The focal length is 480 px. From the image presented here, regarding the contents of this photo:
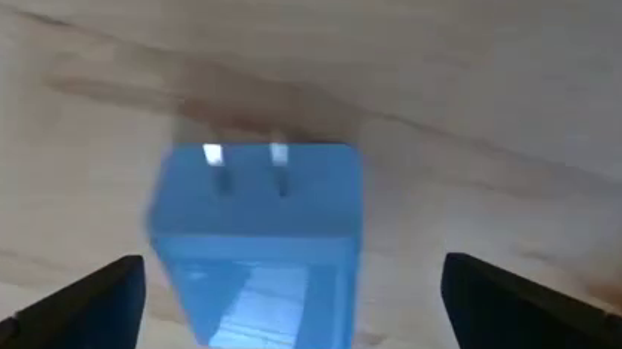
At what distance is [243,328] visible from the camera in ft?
0.410

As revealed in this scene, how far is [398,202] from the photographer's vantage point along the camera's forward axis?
0.140 m

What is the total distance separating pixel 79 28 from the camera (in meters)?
0.101

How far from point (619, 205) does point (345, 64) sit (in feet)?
0.281

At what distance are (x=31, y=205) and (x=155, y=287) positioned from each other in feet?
0.172

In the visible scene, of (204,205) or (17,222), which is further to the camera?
(17,222)

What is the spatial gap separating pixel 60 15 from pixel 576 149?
0.123 metres

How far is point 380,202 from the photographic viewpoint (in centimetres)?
14.0

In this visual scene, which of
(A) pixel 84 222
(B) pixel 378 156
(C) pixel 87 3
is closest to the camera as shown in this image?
(C) pixel 87 3

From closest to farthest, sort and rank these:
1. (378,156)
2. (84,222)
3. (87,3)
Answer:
(87,3), (378,156), (84,222)

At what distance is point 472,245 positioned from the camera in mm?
151

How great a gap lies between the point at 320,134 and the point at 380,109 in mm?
16

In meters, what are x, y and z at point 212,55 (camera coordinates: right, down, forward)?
(-0.022, -0.026, 0.106)

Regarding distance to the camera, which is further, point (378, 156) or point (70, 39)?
point (378, 156)

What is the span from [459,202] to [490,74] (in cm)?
4.1

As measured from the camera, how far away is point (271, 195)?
106 millimetres

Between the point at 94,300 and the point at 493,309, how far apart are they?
0.070m

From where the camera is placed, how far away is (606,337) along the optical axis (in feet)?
0.230

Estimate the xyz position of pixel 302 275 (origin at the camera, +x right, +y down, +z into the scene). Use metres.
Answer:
(-0.002, 0.023, 0.108)

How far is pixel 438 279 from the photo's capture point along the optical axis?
0.165m

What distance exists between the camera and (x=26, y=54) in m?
0.106

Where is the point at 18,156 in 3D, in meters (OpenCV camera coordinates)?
(-0.084, -0.005, 0.130)

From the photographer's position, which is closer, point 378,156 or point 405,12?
point 405,12
